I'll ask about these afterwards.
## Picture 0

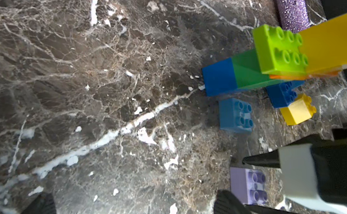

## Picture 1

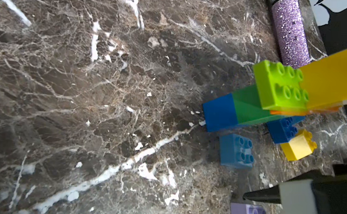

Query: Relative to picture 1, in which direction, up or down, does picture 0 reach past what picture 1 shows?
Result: down
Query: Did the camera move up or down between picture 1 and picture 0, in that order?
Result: down
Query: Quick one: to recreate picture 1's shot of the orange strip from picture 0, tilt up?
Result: yes
